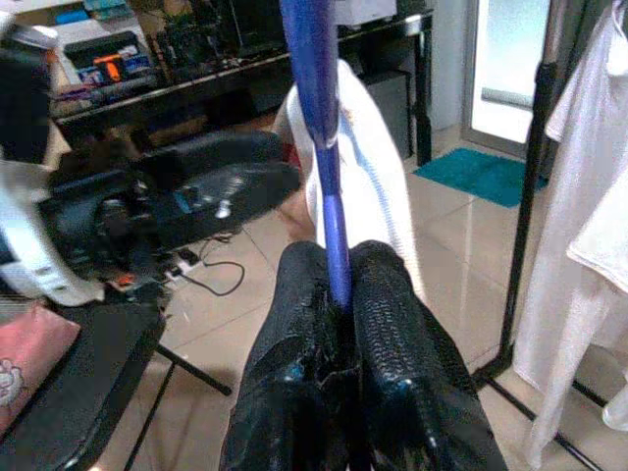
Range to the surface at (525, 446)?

about 32.8 inches

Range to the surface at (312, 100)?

about 3.0 inches

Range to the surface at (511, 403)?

about 35.7 inches

